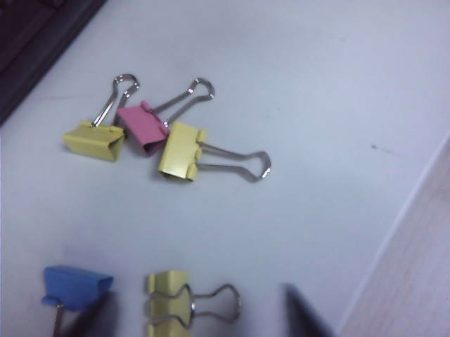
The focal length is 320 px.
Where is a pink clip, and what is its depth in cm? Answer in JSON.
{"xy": [142, 126], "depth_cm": 14.9}
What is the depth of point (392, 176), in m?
0.134
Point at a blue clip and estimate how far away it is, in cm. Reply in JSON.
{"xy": [76, 284], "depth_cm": 13.0}
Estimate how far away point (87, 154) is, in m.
0.155
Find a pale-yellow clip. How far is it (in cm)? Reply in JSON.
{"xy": [169, 309], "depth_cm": 12.4}
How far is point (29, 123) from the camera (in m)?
0.168
